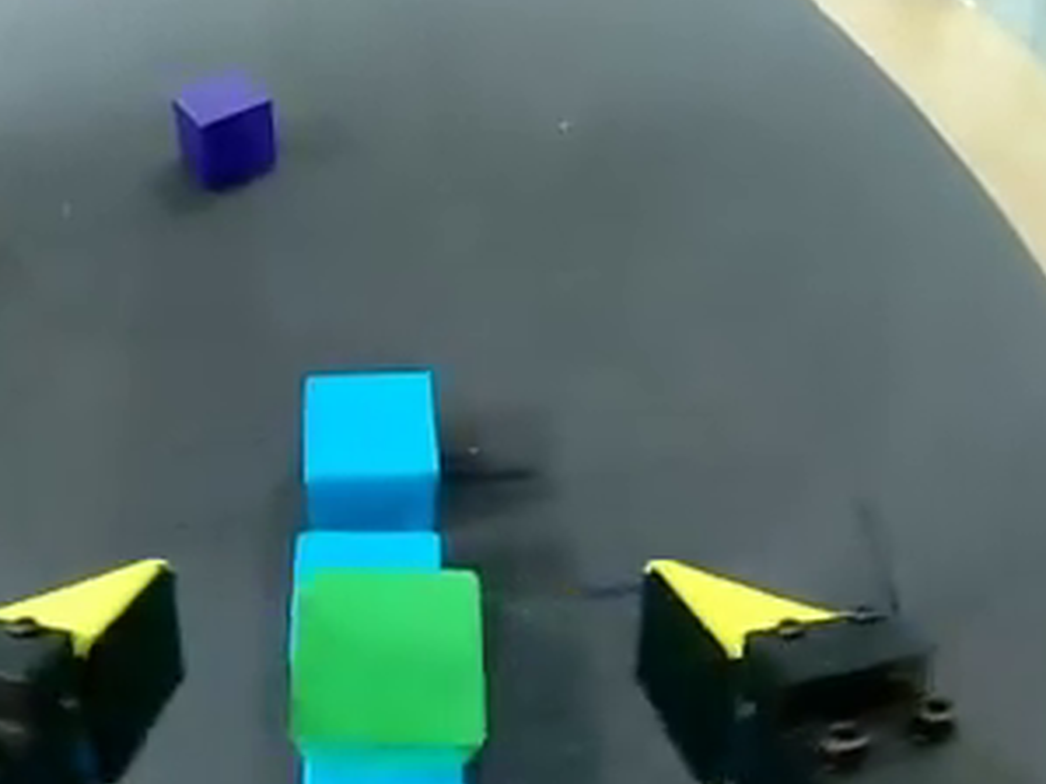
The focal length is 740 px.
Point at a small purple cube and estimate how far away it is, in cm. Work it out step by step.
Position in the image: (222, 117)
Endpoints: (181, 136), (272, 125)
Apparent size = sqrt((272 - 181)^2 + (136 - 125)^2) = 92 px
Real size: about 3.4 cm
Depth = focal length * real size / apparent size = 740 * 3.4 / 92 = 27.3 cm
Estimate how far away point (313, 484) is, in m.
0.162
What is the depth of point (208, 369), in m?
0.214
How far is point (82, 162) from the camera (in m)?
0.280
